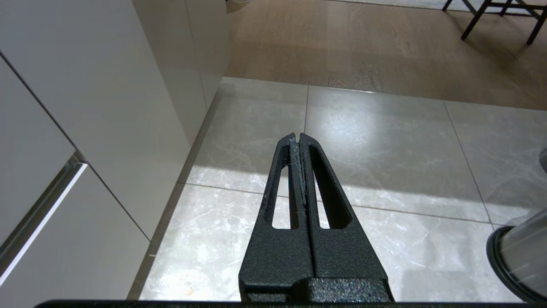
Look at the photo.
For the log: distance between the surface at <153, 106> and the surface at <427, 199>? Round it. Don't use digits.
eighty-seven centimetres

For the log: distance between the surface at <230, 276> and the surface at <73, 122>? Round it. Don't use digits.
fifty-three centimetres

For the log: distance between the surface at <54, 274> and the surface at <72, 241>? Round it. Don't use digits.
five centimetres

